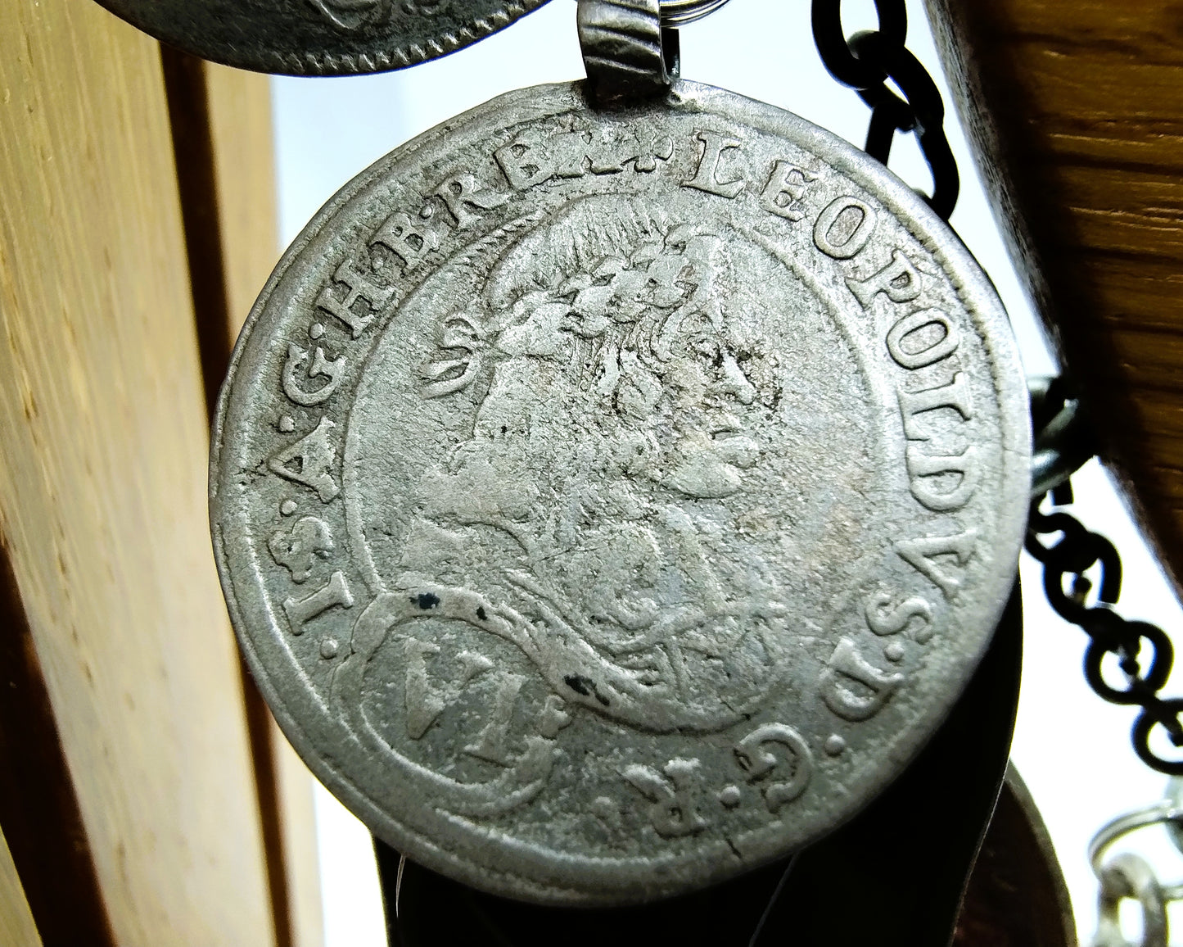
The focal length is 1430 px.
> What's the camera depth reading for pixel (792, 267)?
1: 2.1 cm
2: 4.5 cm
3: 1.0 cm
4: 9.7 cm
2
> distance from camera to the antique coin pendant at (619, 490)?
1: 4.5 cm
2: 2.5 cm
1
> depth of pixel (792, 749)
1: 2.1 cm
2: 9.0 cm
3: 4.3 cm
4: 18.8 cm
3
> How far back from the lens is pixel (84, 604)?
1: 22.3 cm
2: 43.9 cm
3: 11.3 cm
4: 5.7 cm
4
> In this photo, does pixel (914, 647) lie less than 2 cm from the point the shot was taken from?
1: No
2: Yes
1
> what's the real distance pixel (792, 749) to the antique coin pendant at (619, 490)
0.9 cm
